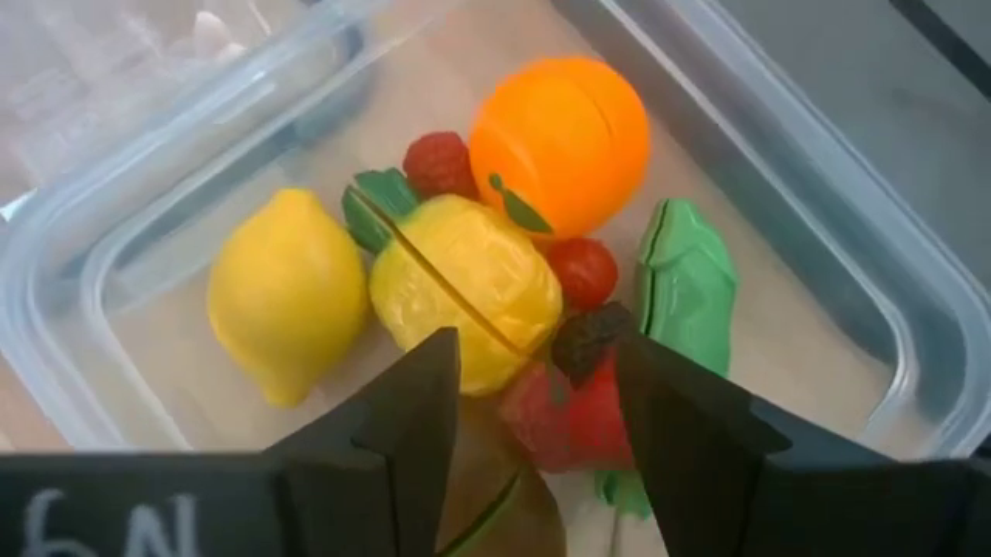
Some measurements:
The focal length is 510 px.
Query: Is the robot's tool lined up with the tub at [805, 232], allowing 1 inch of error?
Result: Nope
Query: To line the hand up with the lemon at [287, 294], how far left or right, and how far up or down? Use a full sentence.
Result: Aiming the tool tip at the lemon at [287, 294] without moving forward requires 2.6 inches to the left and 0.2 inches up.
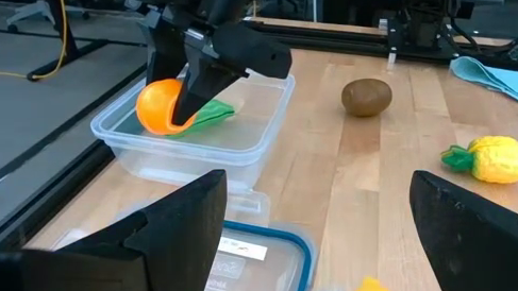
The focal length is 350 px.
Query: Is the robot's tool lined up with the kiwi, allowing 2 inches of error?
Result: Nope
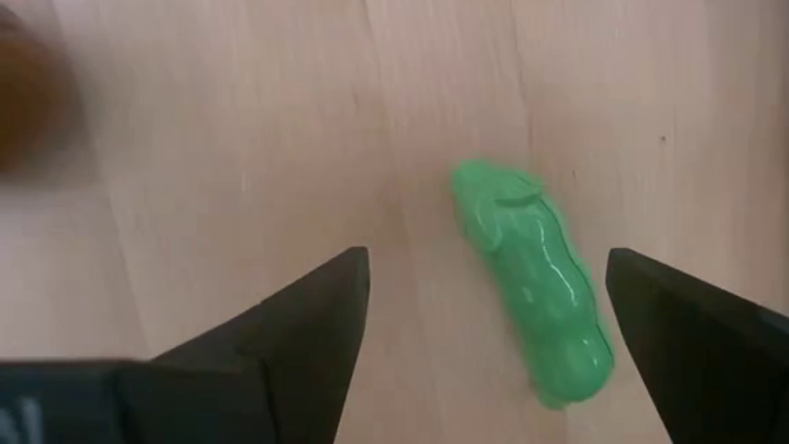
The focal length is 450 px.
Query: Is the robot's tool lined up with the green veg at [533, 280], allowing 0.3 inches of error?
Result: Nope
